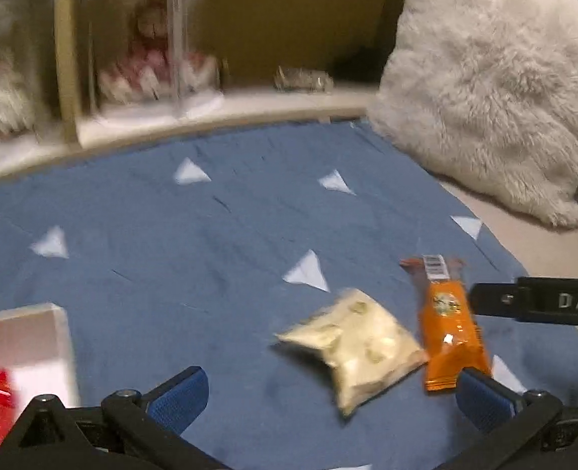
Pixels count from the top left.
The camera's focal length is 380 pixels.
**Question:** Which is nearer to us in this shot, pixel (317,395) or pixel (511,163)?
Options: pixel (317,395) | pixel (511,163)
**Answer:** pixel (317,395)

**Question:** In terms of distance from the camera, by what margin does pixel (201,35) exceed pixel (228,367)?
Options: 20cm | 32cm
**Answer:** 20cm

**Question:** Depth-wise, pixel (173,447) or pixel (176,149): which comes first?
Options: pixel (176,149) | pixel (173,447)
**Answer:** pixel (173,447)

